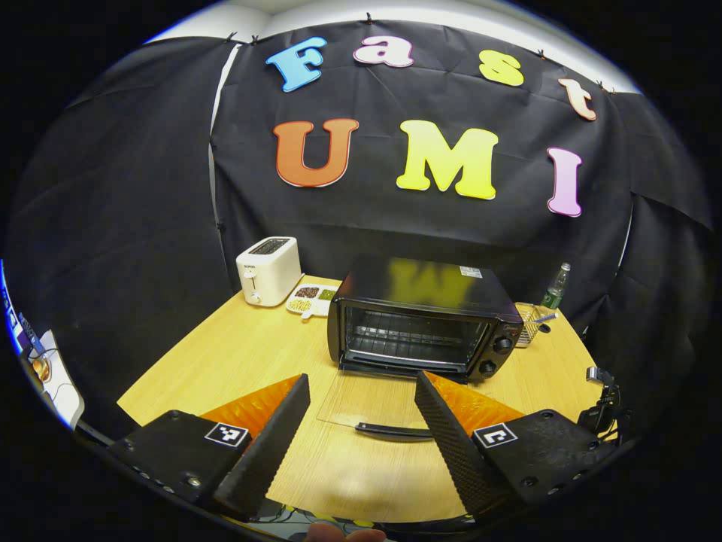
[request] Could you estimate how far the green bottle at [556, 286] is from the camera?
[a] 0.963 metres
[b] 0.523 metres
[reply] [b] 0.523 metres
[request] Could you estimate how far the white toaster at [268, 269] is from the camera?
[a] 0.566 metres
[b] 1.361 metres
[c] 0.877 metres
[reply] [a] 0.566 metres
[request] Could you estimate how far pixel [325, 340] is from the camera?
[a] 0.513 metres
[b] 1.016 metres
[reply] [a] 0.513 metres
[request] Could you estimate how far pixel [373, 323] is from the camera?
[a] 0.047 metres
[b] 0.227 metres
[c] 0.499 metres
[d] 0.104 metres
[reply] [c] 0.499 metres
[request] Could you estimate how far pixel [246, 332] is from the camera?
[a] 0.237 metres
[b] 0.511 metres
[reply] [b] 0.511 metres
[request] Could you estimate how far pixel [231, 329] is from the camera?
[a] 0.512 metres
[b] 0.343 metres
[reply] [a] 0.512 metres
[request] Pixel [465, 372] further away than pixel [352, 194]?
[a] No
[b] Yes
[reply] [a] No
